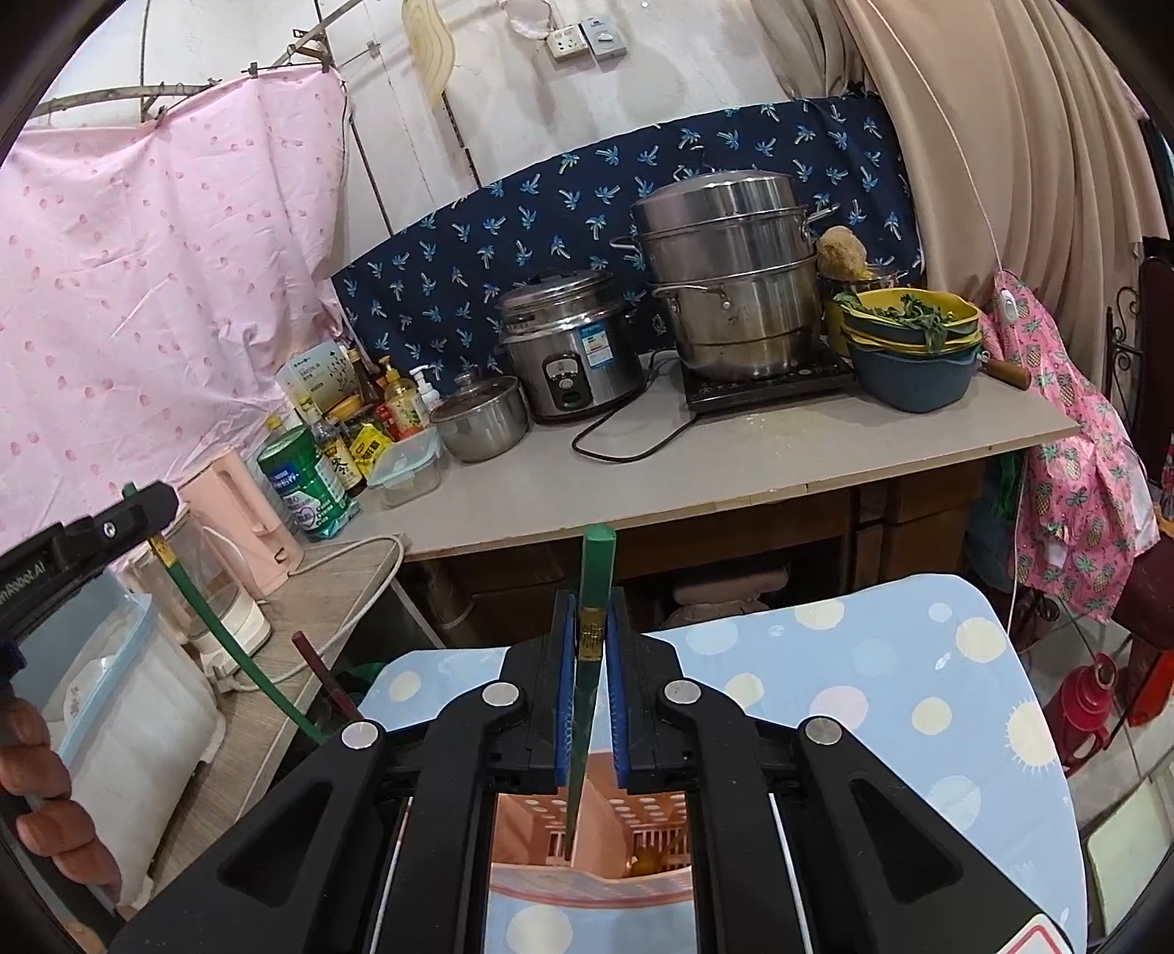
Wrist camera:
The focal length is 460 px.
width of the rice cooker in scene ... 0.223 m.
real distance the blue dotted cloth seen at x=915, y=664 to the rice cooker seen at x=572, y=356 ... 0.686 m.
